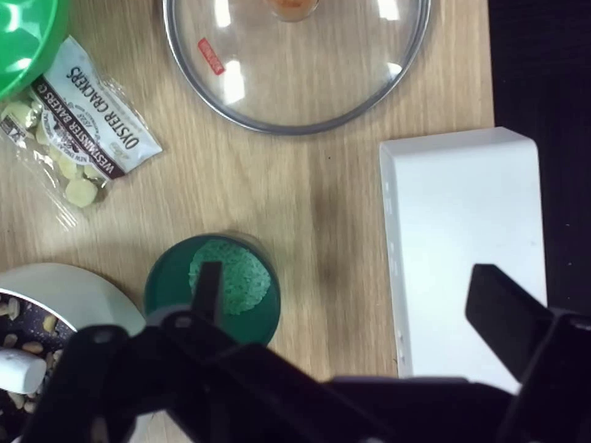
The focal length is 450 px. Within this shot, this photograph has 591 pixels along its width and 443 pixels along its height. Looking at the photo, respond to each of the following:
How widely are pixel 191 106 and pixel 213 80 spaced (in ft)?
0.08

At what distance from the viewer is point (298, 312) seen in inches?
13.17

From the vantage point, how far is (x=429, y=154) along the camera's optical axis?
0.856ft

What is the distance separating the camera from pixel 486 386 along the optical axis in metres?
0.10

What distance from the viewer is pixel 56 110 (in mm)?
297

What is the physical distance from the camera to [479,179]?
0.26 metres

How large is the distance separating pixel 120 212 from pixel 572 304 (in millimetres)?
1156

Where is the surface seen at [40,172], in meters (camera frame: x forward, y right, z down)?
(0.320, -0.187, -0.036)

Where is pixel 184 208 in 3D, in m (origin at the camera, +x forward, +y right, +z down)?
(0.322, -0.080, -0.009)

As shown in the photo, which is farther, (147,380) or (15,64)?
(15,64)

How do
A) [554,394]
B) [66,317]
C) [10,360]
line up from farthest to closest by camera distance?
1. [10,360]
2. [66,317]
3. [554,394]

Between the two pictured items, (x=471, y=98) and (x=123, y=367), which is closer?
(x=123, y=367)

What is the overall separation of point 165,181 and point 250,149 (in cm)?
6.5

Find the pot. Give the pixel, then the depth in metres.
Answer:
[83,298], 0.274 metres

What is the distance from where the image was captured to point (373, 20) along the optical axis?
302 millimetres

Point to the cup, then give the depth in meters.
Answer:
(265, 311), 0.300 meters

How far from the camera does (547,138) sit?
1.08 m

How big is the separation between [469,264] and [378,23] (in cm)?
16.6

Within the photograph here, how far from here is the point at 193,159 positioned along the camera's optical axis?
12.49 inches
